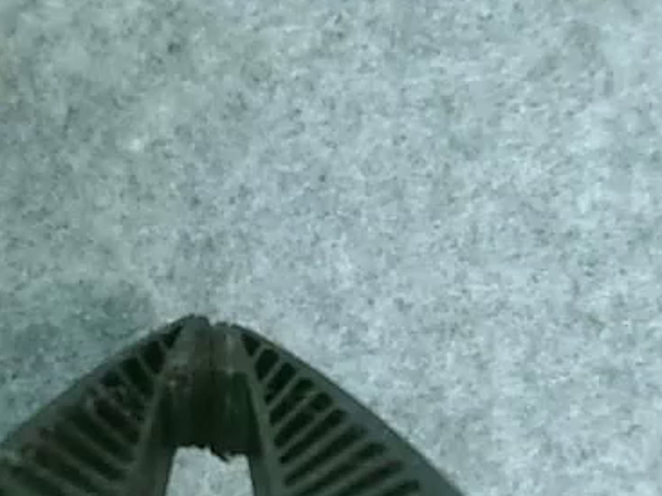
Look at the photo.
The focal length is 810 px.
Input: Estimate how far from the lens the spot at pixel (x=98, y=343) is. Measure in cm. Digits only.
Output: 14
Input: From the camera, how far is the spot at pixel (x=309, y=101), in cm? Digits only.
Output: 14
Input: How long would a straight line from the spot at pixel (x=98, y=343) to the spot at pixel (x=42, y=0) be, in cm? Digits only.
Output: 6
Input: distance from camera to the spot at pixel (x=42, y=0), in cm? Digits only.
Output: 14
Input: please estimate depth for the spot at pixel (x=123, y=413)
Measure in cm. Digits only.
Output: 10
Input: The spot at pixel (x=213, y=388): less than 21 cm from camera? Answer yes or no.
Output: Yes
